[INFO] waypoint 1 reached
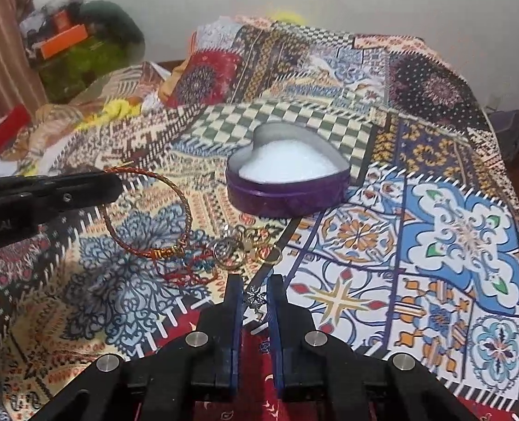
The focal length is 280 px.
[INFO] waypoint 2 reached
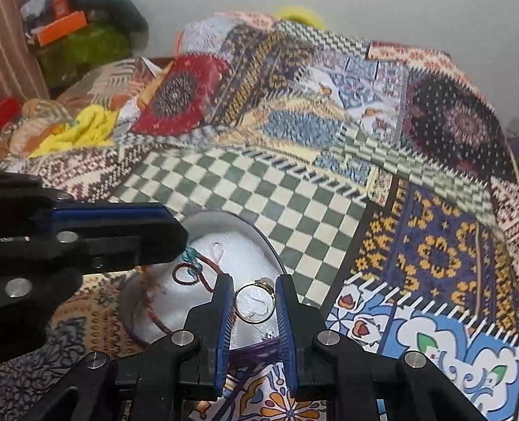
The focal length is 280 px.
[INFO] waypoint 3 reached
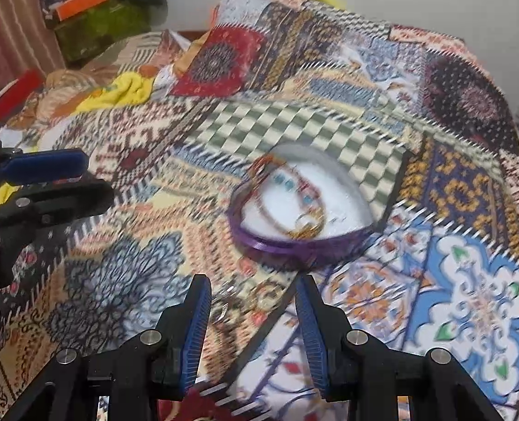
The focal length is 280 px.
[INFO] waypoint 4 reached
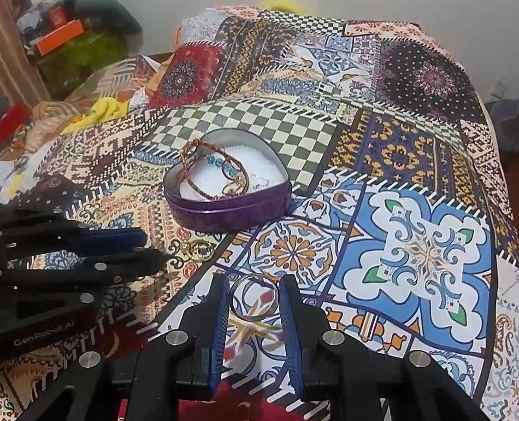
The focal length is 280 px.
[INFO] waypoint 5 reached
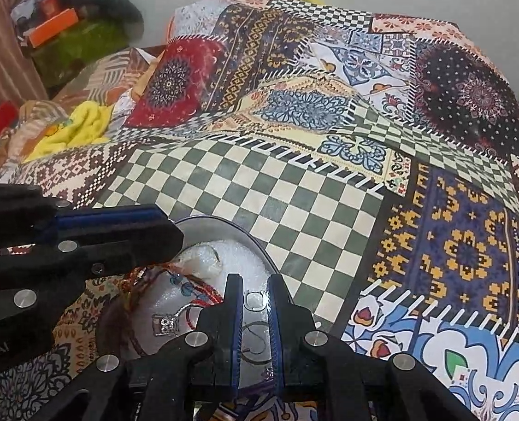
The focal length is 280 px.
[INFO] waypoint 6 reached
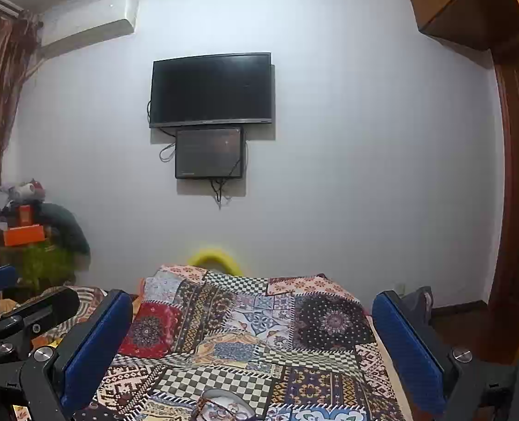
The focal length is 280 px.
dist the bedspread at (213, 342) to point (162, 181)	1.214 m
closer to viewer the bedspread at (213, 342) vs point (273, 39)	the bedspread at (213, 342)
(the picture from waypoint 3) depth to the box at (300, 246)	0.174 m
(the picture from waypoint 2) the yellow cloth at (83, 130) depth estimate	0.512 m
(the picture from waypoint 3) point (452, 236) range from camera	0.205 m
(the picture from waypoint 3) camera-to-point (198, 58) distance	0.574 m
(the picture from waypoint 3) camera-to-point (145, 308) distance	0.166 m
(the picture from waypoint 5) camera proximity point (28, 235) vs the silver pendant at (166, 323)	point (28, 235)
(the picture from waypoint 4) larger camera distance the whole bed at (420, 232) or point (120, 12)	point (120, 12)
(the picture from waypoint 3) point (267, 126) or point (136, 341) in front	point (136, 341)
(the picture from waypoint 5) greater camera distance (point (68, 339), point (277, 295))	point (68, 339)
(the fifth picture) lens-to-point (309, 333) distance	0.081 m
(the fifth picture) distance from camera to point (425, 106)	0.379 m
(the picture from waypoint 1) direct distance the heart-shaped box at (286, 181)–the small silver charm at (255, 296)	0.086 m
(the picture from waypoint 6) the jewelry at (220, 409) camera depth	0.374 m
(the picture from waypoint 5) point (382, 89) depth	0.399 m
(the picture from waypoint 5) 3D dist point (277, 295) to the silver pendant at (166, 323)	0.061 m
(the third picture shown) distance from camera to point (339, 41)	0.495 m
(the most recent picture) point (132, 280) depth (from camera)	1.756 m
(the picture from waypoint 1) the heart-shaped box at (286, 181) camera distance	0.206 m
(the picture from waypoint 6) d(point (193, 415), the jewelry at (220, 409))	0.049 m
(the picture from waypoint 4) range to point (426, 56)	0.504 m
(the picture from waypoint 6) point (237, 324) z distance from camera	0.797 m
